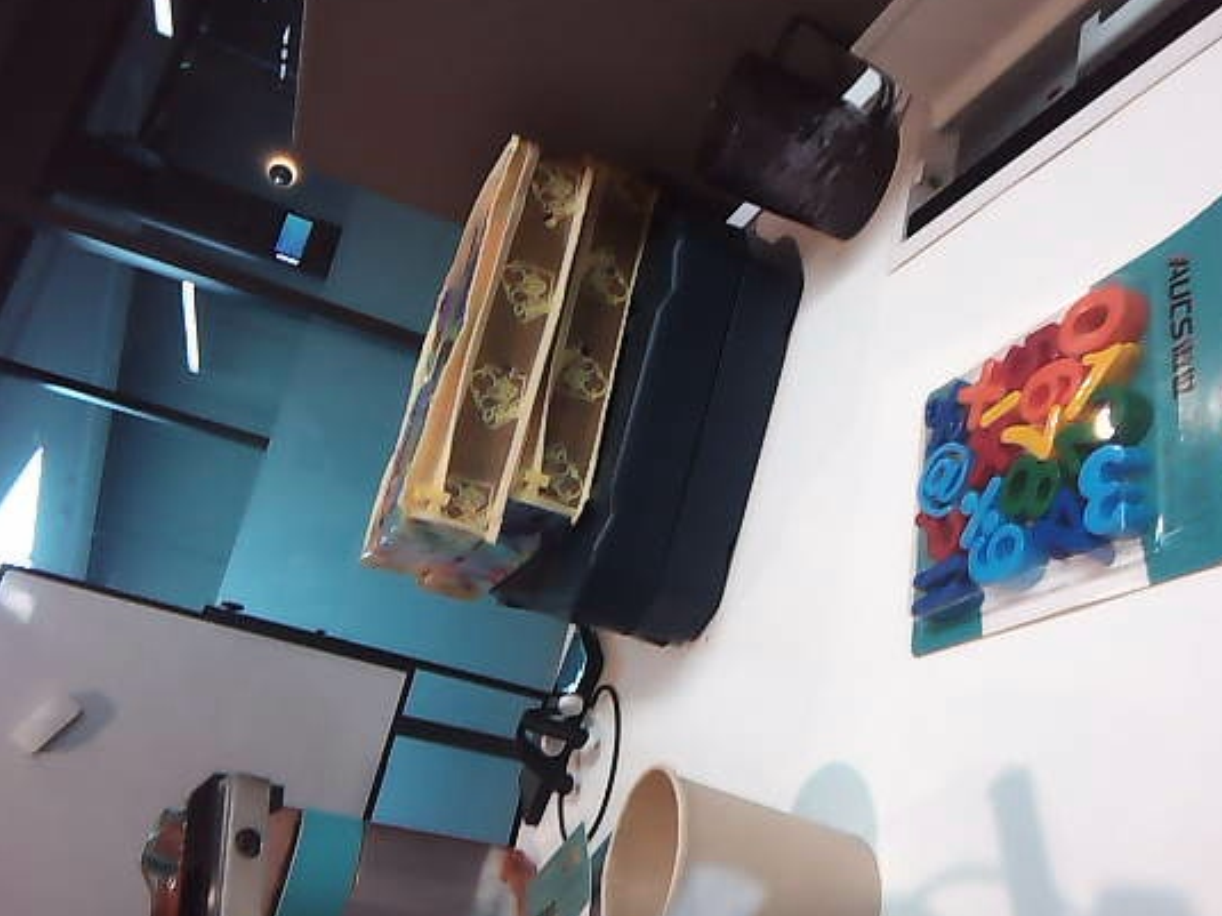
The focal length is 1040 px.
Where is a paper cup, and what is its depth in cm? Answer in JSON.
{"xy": [814, 869], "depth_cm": 40.2}
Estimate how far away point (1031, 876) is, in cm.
34.2
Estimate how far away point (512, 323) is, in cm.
66.8
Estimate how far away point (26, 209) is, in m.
3.150
